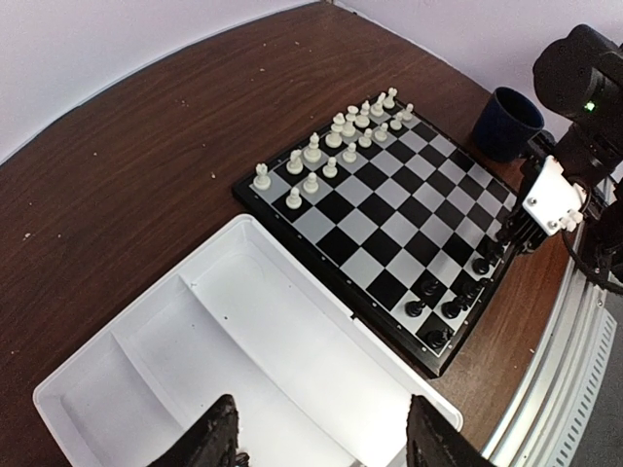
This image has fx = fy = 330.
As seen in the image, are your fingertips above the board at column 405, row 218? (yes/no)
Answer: no
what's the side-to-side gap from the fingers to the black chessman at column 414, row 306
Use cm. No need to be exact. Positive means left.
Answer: -8
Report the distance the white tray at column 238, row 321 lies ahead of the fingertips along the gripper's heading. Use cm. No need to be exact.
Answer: 17
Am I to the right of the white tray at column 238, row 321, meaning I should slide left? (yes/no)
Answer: yes
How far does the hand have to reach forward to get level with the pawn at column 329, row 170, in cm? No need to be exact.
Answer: 29
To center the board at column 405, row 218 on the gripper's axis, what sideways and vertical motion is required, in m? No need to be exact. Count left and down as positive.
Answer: [-0.09, 0.03]
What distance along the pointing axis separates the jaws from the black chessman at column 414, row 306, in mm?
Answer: 179
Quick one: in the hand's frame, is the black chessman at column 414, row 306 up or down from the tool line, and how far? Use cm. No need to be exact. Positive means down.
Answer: 9
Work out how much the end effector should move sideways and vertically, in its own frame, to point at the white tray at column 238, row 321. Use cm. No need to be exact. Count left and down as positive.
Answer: [8, 10]
